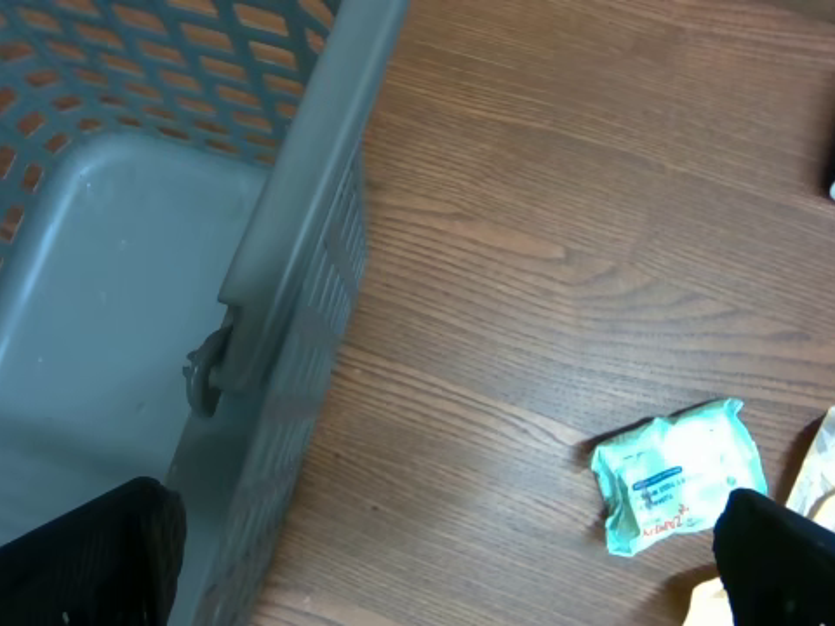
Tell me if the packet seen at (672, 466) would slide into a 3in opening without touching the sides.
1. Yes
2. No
2

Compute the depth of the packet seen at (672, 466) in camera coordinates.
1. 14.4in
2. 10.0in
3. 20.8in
1

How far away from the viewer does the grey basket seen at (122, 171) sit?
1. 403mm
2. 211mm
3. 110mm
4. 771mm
1

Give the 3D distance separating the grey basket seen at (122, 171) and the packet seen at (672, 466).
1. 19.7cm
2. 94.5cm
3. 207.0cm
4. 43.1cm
4

